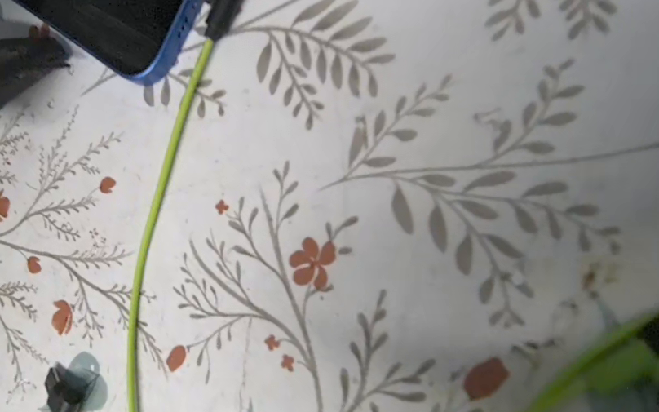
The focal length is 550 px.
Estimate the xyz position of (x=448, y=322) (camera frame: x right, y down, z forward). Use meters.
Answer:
(0.026, 0.025, 0.130)

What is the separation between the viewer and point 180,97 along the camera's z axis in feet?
0.562

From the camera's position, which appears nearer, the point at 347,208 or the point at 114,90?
the point at 347,208

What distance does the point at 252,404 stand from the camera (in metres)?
0.145

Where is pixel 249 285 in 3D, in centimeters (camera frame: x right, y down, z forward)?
(-2.3, 2.1, 15.1)

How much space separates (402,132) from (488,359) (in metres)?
0.053

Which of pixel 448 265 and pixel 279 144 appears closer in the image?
pixel 448 265

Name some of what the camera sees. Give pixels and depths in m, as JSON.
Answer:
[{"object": "loose plug", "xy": [63, 399], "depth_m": 0.162}]

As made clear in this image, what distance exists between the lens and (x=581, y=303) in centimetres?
12.3

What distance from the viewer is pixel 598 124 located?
0.128 m

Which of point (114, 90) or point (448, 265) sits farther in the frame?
point (114, 90)

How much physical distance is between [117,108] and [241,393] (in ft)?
0.326

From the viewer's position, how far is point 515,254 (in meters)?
0.128

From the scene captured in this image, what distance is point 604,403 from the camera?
118mm

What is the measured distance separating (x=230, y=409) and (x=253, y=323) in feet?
0.078

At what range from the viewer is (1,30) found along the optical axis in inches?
8.40

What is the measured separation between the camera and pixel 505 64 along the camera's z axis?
136 millimetres

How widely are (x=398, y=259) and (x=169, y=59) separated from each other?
9.3 centimetres
